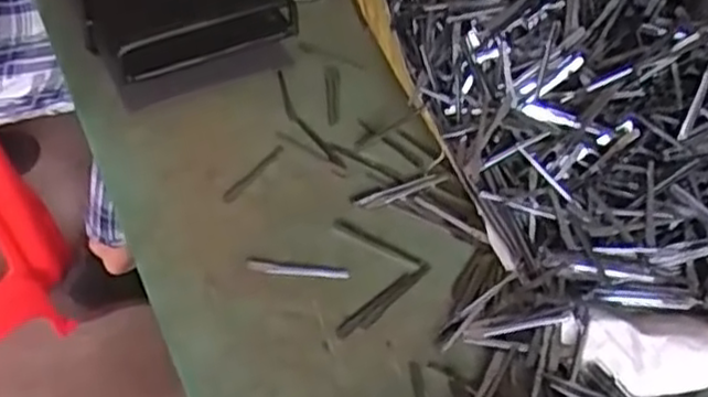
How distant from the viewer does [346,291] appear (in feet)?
1.724

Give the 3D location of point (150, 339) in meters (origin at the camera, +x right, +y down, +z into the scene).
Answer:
(-0.299, 0.206, 1.151)

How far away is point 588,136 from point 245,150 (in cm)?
25.9

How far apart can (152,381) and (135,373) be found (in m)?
0.030

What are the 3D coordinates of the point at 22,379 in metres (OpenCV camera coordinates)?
(-0.479, 0.262, 1.129)

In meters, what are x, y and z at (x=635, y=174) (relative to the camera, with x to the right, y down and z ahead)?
(0.195, -0.017, 0.551)

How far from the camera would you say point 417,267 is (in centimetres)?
54.1

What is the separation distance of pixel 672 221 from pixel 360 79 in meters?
0.271

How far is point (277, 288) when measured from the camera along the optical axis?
0.529m

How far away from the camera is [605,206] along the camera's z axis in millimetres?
548

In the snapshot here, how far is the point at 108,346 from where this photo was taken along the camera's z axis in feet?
3.775

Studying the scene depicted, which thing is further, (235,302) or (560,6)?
(560,6)

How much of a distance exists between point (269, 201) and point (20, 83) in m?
0.381

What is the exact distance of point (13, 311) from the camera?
3.487ft

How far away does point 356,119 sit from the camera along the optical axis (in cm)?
64.5

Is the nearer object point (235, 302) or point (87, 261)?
point (235, 302)

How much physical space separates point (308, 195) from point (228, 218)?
0.060 m

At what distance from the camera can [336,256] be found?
0.542 meters

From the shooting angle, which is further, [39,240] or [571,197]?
[39,240]

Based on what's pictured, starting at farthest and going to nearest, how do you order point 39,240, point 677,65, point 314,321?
point 39,240 → point 677,65 → point 314,321

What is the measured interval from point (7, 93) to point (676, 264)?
25.78 inches

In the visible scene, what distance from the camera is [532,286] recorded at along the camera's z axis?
50.8cm

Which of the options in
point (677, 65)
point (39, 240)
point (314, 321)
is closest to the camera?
point (314, 321)
